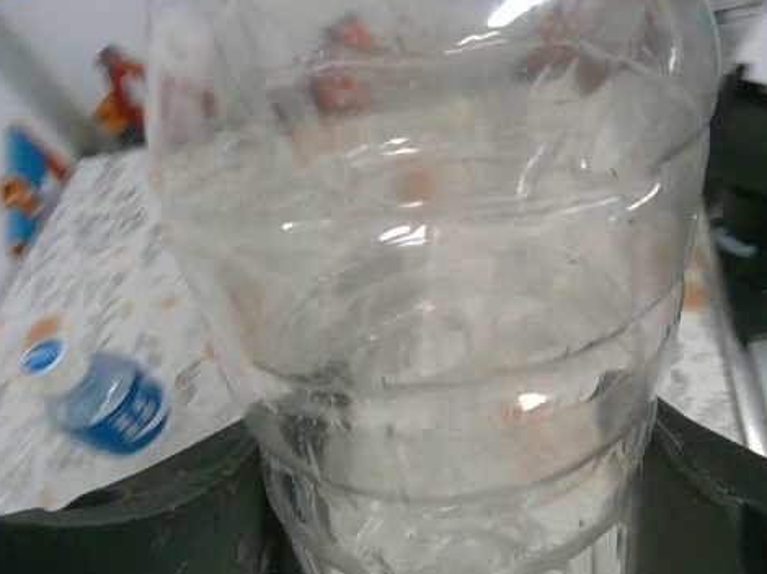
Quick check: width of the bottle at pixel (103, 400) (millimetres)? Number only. 56
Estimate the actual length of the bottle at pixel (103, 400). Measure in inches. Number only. 3.8
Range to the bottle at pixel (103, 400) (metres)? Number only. 0.409
